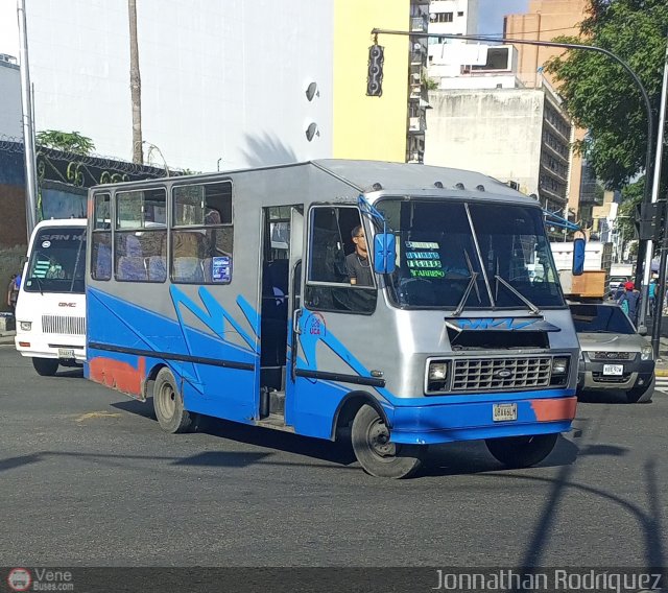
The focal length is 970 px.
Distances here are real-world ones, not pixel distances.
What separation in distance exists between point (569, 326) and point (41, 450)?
17.9 feet

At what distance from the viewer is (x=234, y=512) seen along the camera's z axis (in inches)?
294

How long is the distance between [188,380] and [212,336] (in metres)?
0.77

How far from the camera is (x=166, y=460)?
9.60 m

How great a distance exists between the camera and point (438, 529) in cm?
696

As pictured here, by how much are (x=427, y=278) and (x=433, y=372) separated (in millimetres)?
856

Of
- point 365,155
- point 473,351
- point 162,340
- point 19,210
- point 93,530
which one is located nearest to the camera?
point 93,530

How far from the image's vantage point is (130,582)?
19.1 feet

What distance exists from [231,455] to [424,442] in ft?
8.57

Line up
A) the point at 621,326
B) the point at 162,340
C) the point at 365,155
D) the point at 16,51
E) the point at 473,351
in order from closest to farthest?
the point at 473,351 → the point at 162,340 → the point at 621,326 → the point at 16,51 → the point at 365,155

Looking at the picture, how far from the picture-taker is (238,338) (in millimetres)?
9984

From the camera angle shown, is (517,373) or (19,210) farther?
(19,210)

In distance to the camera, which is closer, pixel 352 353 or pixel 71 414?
pixel 352 353

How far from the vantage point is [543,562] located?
6.19m

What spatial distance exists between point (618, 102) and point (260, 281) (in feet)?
69.9

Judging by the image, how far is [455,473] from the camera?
905cm

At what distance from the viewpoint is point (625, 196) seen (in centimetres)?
5122

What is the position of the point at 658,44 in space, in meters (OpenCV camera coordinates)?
(8.84, -6.88, 26.48)

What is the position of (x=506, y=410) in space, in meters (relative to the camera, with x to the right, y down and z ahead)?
(1.50, 1.00, 8.45)

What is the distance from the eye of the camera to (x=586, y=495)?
8.15 meters

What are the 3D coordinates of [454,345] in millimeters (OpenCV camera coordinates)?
(1022, 412, 8234)

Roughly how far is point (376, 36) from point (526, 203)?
1169 centimetres

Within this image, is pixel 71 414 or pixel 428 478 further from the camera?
pixel 71 414
